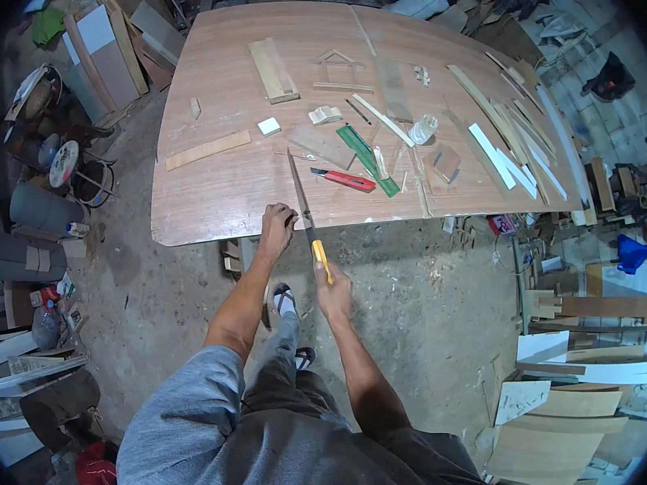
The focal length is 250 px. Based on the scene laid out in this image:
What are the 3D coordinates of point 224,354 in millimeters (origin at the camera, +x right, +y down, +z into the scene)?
(-134, 150, 293)

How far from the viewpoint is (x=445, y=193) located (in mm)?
707

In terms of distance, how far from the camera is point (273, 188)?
635mm

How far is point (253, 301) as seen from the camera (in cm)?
42.0

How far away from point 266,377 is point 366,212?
20.79 inches

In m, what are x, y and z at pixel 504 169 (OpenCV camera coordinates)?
(0.704, -0.291, 0.754)

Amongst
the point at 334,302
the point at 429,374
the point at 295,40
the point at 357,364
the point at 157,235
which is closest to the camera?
the point at 357,364

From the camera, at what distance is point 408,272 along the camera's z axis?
145.7cm

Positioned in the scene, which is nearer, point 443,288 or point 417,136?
point 417,136

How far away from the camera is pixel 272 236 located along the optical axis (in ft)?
1.77

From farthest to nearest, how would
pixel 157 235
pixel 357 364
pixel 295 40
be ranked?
1. pixel 295 40
2. pixel 157 235
3. pixel 357 364

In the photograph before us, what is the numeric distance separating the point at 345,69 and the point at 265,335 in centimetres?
128.5

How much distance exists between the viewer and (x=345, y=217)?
0.65 m

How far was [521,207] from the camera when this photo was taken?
2.552 feet

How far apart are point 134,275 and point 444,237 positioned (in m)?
1.99

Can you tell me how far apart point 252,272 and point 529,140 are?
1.32 meters

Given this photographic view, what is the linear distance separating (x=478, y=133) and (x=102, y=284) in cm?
215.4

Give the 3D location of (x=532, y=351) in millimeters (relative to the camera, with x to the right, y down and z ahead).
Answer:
(1975, 1003, 1544)

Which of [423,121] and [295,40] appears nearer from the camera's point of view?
[423,121]

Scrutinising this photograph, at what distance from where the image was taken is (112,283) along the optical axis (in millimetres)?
1128

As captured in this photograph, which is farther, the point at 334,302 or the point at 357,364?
the point at 334,302

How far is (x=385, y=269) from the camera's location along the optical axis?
144.1cm

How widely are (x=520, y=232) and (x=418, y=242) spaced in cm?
111.2
